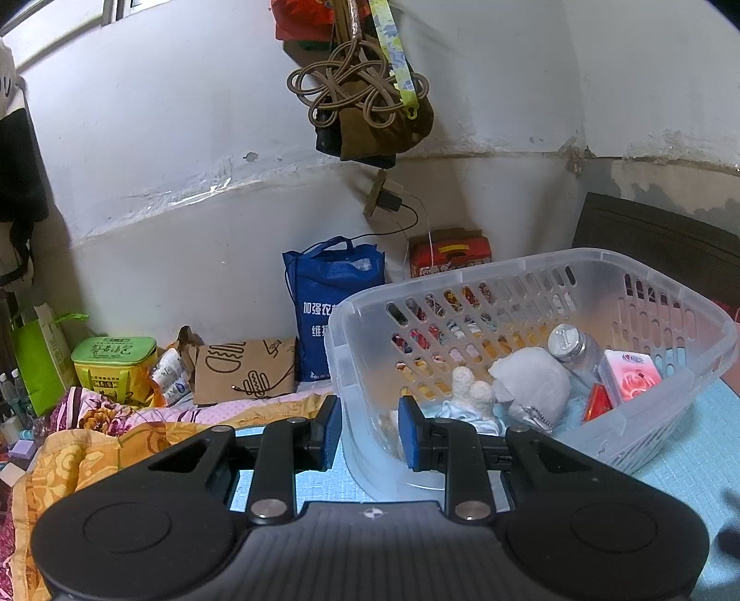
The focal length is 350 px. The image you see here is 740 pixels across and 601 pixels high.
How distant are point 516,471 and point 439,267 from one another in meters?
0.985

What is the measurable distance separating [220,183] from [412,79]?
0.555 metres

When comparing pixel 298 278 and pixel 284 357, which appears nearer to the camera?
pixel 298 278

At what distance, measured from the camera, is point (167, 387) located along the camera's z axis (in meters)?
0.858

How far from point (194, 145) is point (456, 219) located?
80.2 centimetres

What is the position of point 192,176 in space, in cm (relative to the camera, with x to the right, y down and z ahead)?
(-47.4, -40.7, 78.0)

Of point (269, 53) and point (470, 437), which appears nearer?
point (470, 437)

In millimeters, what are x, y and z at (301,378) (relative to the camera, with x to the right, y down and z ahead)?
(-193, 146, 969)

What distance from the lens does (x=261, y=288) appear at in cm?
95.1

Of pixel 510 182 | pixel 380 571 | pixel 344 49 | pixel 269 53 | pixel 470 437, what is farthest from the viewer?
pixel 510 182

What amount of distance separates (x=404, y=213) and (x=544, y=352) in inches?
30.96

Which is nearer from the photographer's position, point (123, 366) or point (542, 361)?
point (542, 361)

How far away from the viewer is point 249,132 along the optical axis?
0.773 meters

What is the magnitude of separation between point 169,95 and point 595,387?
3.549ft

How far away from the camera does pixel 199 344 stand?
0.968m

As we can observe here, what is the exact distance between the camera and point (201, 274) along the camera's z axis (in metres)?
0.888

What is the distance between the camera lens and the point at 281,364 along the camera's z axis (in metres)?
0.951

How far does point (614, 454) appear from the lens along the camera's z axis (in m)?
0.109

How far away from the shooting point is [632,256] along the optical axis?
87.3 centimetres

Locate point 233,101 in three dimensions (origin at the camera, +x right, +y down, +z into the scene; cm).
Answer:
(-36.0, -60.3, 72.3)

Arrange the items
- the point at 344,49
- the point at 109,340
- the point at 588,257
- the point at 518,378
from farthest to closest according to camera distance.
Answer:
the point at 109,340
the point at 344,49
the point at 588,257
the point at 518,378

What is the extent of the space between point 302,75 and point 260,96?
212mm

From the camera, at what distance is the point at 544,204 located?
106.8 cm
